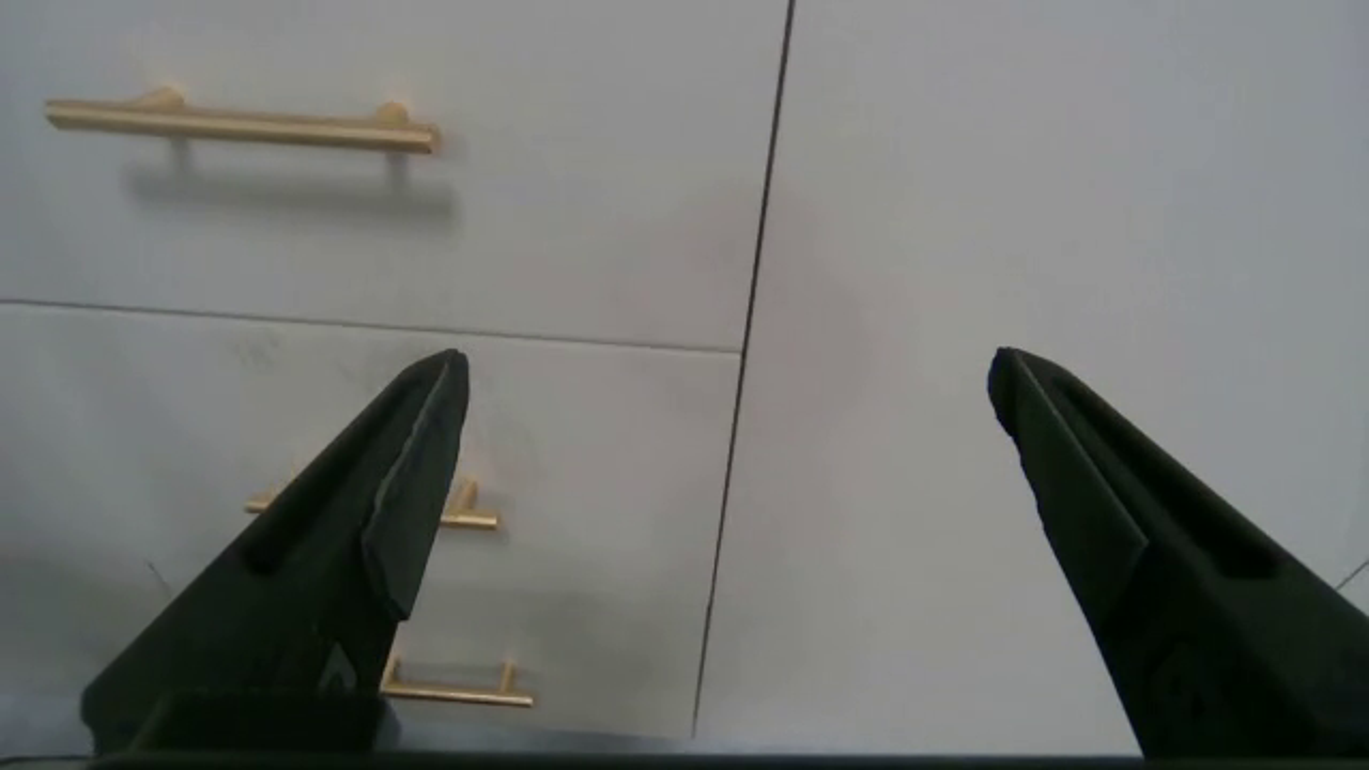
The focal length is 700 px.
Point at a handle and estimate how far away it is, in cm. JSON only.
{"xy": [155, 116], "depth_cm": 24.9}
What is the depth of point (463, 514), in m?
0.41
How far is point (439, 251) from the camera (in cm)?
31.6
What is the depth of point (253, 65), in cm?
26.4
